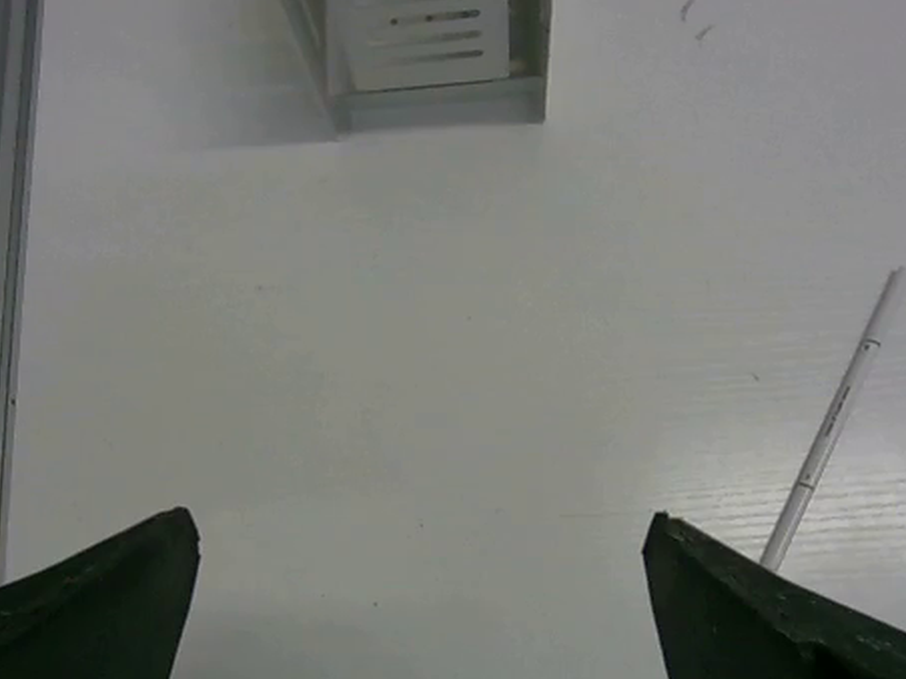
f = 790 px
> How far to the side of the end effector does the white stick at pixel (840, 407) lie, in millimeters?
Right by 181 millimeters.
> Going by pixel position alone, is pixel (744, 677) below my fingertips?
Yes.
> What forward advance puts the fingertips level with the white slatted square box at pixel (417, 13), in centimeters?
25.2 centimeters.
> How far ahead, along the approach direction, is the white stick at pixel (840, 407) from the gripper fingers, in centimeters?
15.0 centimeters.
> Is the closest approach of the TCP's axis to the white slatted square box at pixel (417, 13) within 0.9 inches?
Yes.
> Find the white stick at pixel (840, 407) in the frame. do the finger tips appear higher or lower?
Lower.
